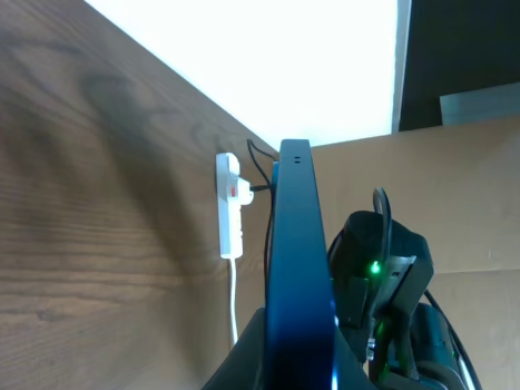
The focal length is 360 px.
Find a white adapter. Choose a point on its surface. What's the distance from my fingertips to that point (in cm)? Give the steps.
Where the fingertips would meet: at (282, 329), depth ≈ 9.5 cm
White adapter: at (234, 194), depth ≈ 69.4 cm
Ahead = object depth − fingertip depth = 69.4 − 9.5 = 59.9 cm
Right of the fingertips ≈ -9.7 cm
Down from the fingertips ≈ -4.6 cm
Distance = √(ahead² + right² + down²) = √(59.9² + (-9.7)² + (-4.6)²) = 60.9 cm
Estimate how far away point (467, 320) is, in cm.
92.4
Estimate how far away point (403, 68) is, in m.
0.695
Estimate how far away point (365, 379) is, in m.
0.061
